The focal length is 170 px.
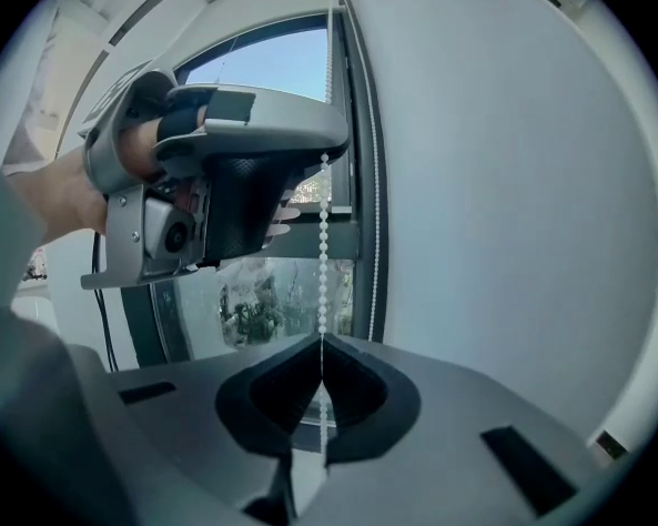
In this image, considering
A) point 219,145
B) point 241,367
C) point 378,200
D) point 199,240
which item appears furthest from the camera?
point 378,200

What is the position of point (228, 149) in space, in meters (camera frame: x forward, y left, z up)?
(0.081, 0.062, 0.070)

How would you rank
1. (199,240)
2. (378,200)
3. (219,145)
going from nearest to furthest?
(219,145) → (199,240) → (378,200)

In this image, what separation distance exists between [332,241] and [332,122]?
0.197m

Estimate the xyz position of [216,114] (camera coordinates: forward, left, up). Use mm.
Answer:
(62, 62, 82)

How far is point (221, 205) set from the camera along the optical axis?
106 millimetres

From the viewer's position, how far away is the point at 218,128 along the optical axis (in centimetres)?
6.7

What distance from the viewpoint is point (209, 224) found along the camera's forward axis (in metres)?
0.107

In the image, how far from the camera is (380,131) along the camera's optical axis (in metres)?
0.203

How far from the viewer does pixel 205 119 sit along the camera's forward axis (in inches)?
2.42

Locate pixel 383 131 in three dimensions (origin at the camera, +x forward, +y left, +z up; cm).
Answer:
(20.3, -8.3, 19.5)

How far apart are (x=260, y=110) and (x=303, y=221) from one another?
0.680 feet

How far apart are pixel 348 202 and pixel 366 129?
4.59 inches

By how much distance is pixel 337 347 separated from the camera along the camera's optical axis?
0.228ft

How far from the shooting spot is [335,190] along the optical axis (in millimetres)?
254

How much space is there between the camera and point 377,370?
0.170 ft

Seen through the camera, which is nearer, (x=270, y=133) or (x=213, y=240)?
(x=270, y=133)

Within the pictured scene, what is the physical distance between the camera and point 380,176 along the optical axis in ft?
0.698

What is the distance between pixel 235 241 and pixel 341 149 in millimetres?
103

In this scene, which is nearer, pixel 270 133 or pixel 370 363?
pixel 370 363

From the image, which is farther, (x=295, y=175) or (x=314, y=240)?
(x=314, y=240)

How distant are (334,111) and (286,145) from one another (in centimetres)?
4.1

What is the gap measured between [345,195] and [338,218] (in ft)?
0.128
